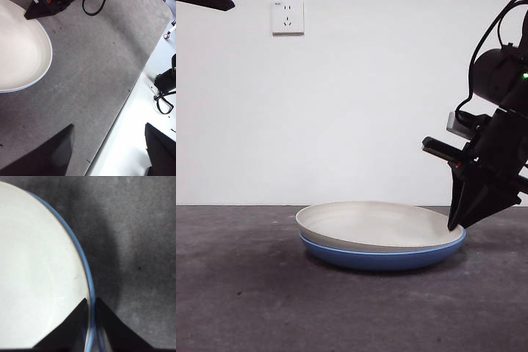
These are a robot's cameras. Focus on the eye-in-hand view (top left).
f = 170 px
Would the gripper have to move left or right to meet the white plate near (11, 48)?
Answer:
Left
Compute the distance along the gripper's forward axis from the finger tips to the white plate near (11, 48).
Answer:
0.230 m
